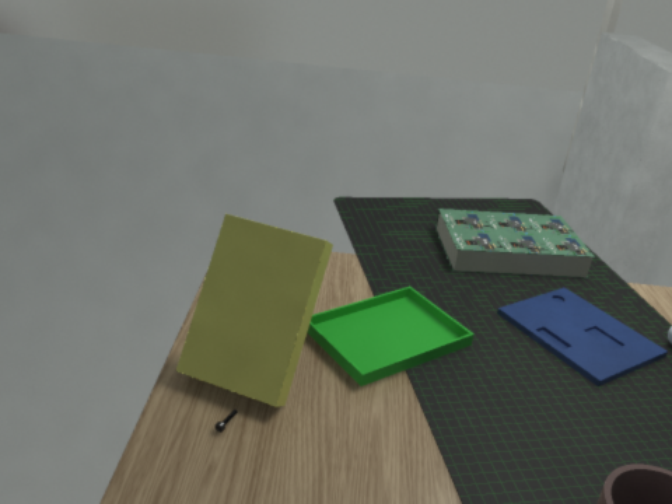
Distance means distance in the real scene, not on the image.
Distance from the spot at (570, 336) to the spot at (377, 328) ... 22.6 cm
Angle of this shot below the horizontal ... 28 degrees
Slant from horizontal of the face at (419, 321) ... 0 degrees
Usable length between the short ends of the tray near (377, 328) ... 15.0 cm
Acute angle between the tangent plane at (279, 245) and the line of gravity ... 35 degrees
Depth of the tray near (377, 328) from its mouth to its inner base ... 1.2 cm
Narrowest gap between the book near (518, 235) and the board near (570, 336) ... 4.2 cm
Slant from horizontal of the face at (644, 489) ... 89 degrees
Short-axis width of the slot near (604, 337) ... 2.2 cm
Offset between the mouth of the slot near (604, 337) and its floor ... 0.4 cm
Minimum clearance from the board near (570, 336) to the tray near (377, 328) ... 7.6 cm
